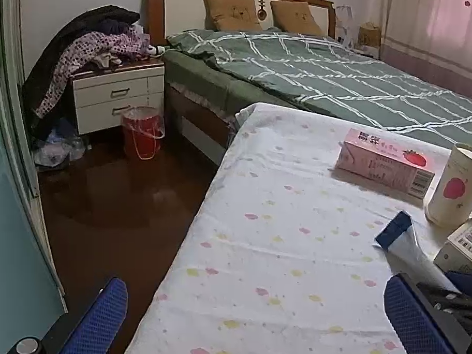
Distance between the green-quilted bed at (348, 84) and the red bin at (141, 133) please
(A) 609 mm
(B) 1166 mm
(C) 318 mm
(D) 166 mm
B
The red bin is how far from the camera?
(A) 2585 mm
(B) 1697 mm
B
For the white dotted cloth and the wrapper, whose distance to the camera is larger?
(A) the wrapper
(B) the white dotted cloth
A
